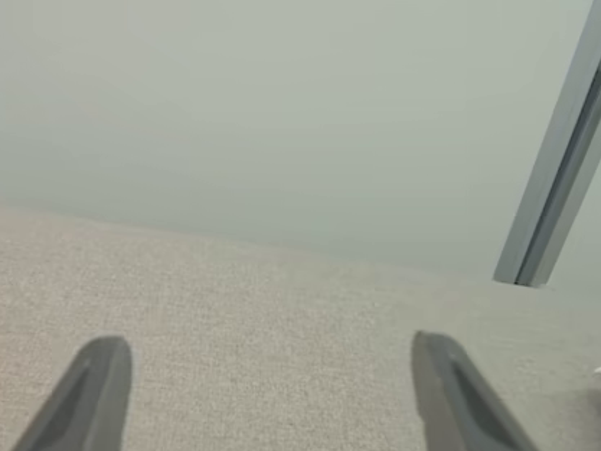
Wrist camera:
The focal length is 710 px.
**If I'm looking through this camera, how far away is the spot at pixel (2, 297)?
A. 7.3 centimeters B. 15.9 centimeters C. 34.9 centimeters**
C. 34.9 centimeters

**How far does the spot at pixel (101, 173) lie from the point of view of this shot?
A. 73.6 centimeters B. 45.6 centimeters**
A. 73.6 centimeters

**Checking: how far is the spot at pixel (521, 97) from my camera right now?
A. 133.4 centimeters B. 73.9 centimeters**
B. 73.9 centimeters

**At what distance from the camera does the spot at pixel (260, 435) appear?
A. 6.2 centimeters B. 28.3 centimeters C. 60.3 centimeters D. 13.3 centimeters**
B. 28.3 centimeters

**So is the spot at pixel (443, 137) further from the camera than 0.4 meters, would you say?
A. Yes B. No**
A. Yes

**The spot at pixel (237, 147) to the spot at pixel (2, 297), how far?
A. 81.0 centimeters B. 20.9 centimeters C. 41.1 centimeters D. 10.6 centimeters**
C. 41.1 centimeters

